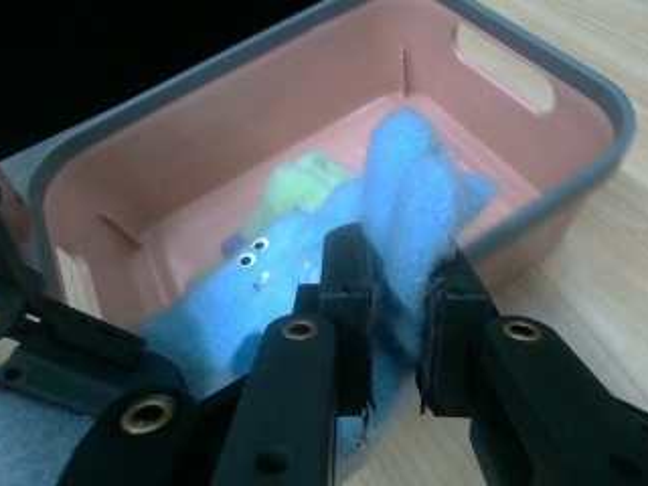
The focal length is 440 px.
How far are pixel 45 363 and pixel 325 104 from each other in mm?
268

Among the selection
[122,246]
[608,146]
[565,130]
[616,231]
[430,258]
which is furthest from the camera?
[122,246]

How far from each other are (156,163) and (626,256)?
0.288 metres

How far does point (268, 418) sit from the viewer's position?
5.1 cm

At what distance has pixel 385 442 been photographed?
0.216 meters

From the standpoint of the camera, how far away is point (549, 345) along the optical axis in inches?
2.50

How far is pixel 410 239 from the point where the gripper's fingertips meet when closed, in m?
0.030

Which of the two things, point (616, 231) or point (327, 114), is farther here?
point (327, 114)

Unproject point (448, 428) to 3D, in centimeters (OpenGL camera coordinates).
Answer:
(6.1, -9.1, -21.3)

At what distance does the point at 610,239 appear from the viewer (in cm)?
24.6

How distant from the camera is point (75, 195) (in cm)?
26.8

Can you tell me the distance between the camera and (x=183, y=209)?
0.321 m

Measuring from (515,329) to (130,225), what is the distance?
11.36 inches

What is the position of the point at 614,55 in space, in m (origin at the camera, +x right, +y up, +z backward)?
(0.217, 0.140, -0.318)

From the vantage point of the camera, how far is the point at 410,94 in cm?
33.3

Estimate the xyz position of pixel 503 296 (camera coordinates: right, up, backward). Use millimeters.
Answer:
(100, -30, -242)

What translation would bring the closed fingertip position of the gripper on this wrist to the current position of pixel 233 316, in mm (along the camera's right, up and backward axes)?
(-41, -16, -24)

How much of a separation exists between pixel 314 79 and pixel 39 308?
24.9cm

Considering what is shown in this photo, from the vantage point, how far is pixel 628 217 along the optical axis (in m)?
0.250

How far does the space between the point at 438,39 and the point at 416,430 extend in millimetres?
235

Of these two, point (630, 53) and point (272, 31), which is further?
point (630, 53)

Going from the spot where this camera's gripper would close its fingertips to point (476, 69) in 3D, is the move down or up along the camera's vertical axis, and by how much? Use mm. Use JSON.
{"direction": "up", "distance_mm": 113}

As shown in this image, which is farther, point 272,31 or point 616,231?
point 272,31

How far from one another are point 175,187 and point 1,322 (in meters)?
0.230

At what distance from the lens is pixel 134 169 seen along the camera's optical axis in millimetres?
284

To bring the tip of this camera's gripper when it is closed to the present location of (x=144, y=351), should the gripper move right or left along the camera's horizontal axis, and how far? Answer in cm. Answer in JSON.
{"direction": "left", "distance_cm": 5.2}

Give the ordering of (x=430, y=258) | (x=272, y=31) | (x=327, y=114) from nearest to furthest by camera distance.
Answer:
(x=430, y=258) → (x=272, y=31) → (x=327, y=114)
